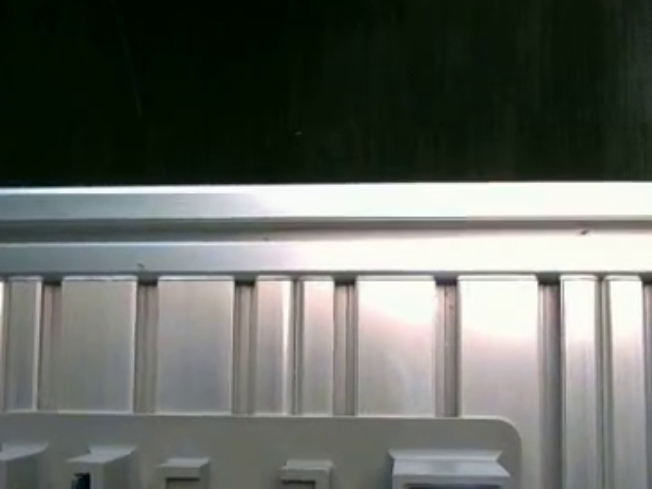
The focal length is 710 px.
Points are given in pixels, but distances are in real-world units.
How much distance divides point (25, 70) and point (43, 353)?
3.276 feet

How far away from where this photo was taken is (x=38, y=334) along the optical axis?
11.04 inches

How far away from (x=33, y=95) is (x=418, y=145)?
605 mm

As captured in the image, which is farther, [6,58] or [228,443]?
[6,58]

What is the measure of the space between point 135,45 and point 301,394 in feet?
3.241

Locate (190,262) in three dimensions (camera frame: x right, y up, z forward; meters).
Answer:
(-0.052, -0.007, 0.278)

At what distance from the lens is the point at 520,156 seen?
104.7cm

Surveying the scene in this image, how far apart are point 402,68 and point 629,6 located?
0.353m

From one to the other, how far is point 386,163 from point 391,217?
0.808 m

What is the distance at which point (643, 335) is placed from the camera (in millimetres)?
262

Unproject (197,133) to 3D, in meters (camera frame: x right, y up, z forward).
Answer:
(-0.193, 0.167, 1.112)

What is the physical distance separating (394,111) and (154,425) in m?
0.870

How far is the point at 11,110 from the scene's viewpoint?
115.4cm

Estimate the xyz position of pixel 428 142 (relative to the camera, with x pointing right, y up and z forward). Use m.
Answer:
(0.155, 0.151, 1.065)

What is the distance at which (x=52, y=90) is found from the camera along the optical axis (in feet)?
3.773

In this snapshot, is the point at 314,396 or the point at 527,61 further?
the point at 527,61

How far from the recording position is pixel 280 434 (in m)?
0.261

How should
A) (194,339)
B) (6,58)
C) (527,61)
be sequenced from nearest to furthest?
1. (194,339)
2. (527,61)
3. (6,58)

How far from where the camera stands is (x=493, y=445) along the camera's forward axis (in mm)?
254

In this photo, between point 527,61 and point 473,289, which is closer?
point 473,289

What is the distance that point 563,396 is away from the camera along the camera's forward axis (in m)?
0.261

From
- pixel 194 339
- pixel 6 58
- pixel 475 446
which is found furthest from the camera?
pixel 6 58

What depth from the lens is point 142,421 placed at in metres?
0.267
